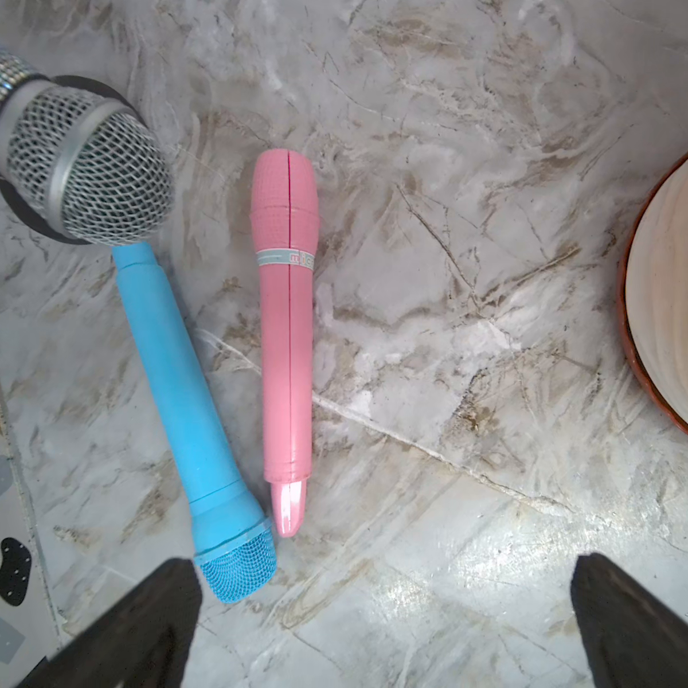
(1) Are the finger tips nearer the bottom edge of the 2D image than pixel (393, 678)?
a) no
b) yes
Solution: a
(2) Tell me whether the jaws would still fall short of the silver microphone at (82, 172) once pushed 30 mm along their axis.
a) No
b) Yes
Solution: b
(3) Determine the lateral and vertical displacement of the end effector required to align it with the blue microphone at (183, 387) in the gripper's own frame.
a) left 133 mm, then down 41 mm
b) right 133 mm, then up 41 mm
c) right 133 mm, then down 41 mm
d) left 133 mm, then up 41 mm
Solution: a
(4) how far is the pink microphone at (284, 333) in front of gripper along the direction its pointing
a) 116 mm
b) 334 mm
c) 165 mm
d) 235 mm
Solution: c
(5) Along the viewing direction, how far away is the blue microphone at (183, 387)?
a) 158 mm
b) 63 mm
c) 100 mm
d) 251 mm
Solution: d
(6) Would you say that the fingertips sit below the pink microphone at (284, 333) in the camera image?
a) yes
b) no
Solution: a
